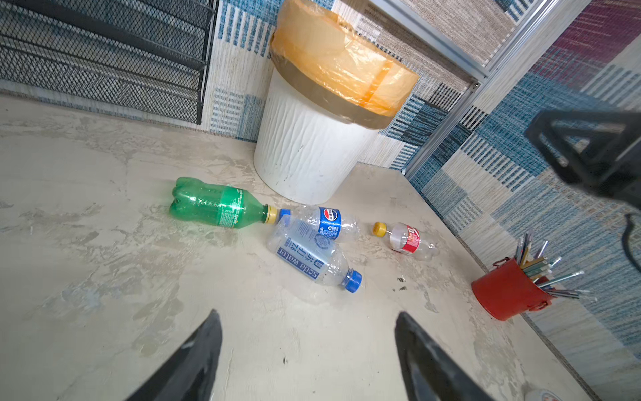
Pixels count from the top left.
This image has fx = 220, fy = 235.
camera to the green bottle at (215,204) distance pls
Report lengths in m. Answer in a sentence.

The range from the camera to the green bottle at (215,204) is 0.33 metres.

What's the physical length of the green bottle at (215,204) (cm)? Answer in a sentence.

In the real world, the longest dimension of the green bottle at (215,204) is about 16 centimetres.

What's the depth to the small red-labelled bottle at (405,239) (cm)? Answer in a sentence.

The small red-labelled bottle at (405,239) is at a depth of 49 centimetres.

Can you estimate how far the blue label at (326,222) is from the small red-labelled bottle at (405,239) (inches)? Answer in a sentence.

The 3D distance between the small red-labelled bottle at (405,239) and the blue label at (326,222) comes to 8 inches.

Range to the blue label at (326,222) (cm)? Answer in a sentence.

The blue label at (326,222) has a depth from the camera of 41 centimetres.

